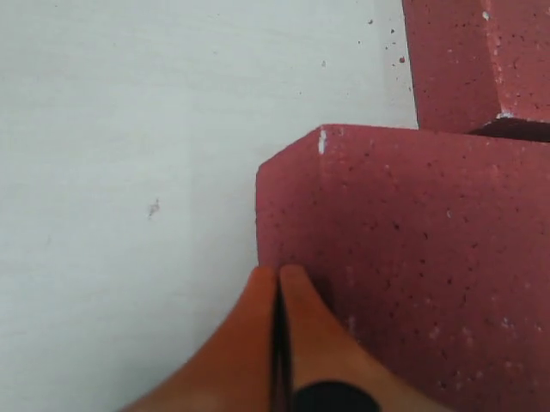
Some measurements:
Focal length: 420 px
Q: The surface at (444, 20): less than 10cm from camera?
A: No
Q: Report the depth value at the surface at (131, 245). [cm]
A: 15.4cm
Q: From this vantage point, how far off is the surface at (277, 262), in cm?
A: 14.8cm
